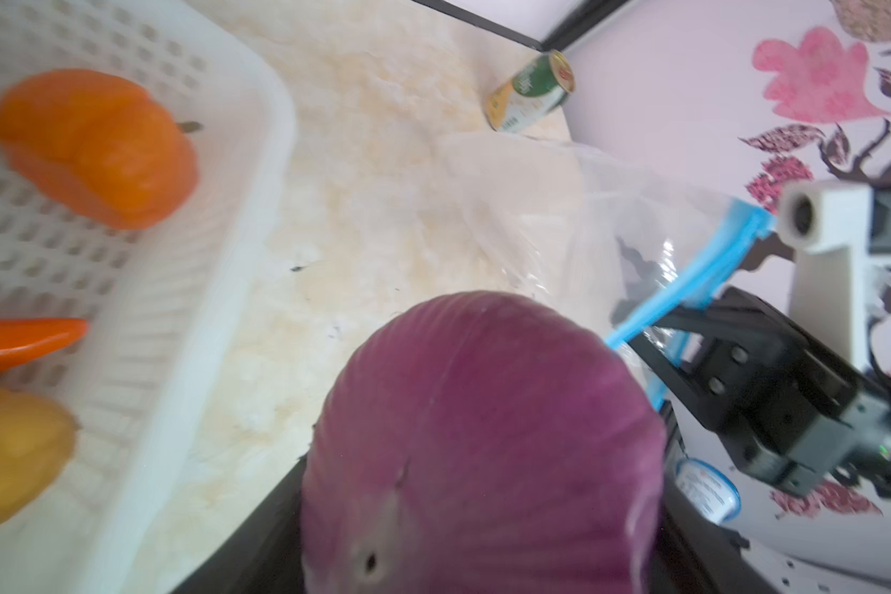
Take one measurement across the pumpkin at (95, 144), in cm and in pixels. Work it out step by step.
Real size: about 7.2 cm
Opposite edges: (51, 198), (143, 87)
Apparent size = sqrt((143 - 51)^2 + (198 - 87)^2) = 144 px
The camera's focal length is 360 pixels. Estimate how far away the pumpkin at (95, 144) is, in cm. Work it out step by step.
Depth = focal length * real size / apparent size = 360 * 7.2 / 144 = 18.0 cm
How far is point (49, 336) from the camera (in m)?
0.178
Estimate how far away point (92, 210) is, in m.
0.190
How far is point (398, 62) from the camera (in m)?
0.427
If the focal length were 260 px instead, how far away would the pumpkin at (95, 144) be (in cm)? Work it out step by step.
Depth = focal length * real size / apparent size = 260 * 7.2 / 144 = 13.0 cm
